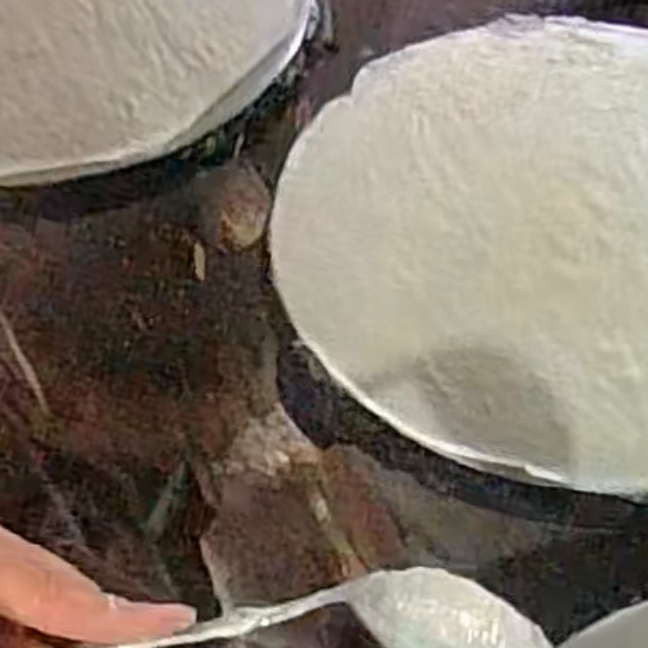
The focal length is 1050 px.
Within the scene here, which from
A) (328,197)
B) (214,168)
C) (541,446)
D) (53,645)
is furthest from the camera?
(214,168)

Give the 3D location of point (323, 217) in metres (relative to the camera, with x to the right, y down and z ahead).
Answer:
(0.000, -0.065, 0.667)

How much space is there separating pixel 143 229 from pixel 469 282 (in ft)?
0.89

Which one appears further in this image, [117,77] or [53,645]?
[117,77]

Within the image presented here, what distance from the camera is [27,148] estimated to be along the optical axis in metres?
0.74

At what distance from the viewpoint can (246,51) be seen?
78.8cm

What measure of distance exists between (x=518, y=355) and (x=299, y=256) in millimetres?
148

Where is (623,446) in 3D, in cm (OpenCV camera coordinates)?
(16.2, 6.7, 55.9)

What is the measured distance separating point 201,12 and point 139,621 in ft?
1.90

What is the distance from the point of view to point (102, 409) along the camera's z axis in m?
1.00

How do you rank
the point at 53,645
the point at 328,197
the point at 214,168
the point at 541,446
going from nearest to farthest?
the point at 53,645 → the point at 541,446 → the point at 328,197 → the point at 214,168

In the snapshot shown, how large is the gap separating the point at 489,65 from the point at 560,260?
19.0 cm

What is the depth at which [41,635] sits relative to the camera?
34.6cm

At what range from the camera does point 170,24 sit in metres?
0.81

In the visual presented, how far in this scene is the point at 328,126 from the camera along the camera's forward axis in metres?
0.72

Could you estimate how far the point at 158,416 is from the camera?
1015mm

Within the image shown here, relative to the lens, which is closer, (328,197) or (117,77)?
(328,197)

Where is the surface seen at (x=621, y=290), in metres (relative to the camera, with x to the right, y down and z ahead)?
(0.176, -0.018, 0.622)

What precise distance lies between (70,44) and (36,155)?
0.352 feet

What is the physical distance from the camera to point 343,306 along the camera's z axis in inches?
24.56

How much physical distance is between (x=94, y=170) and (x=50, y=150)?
0.103 feet

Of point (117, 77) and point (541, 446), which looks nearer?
point (541, 446)

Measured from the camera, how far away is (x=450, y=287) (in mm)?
618
